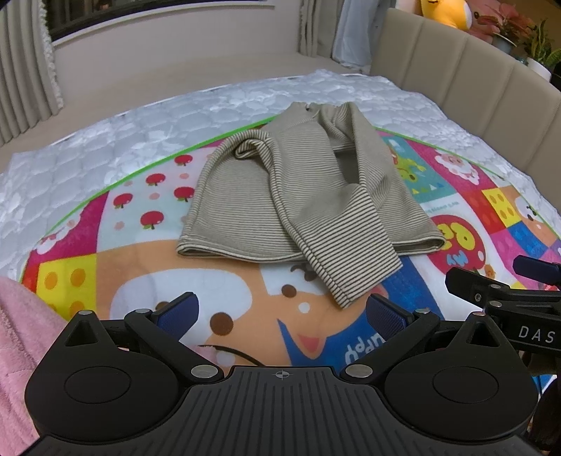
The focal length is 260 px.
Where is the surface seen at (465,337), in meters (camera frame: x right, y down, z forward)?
(0.061, 0.035, 0.066)

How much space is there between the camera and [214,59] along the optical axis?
1.211 metres

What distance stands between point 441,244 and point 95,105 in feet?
4.221

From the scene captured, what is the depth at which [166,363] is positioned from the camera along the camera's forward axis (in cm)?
6.5

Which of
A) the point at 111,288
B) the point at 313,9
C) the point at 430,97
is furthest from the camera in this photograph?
the point at 313,9

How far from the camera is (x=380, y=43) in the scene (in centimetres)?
79.2

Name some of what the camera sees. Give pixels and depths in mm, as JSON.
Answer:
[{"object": "beige padded headboard", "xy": [473, 81], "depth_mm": 572}, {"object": "colourful cartoon play mat", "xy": [210, 291], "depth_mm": 247}, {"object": "white quilted mattress", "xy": [105, 140], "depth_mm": 429}]

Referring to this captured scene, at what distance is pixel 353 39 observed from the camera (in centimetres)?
127.6

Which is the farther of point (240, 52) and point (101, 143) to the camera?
point (240, 52)

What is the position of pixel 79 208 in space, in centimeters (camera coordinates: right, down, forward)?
(-28.1, -3.2, 28.6)

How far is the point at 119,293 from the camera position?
0.229m

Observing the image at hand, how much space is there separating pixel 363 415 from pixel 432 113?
35.25 inches

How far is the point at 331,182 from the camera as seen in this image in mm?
358

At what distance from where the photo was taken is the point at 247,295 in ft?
0.831

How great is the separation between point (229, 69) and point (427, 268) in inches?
49.22

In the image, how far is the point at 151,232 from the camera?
0.274 m

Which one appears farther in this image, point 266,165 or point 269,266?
point 266,165

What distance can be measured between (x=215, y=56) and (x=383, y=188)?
4.597 feet
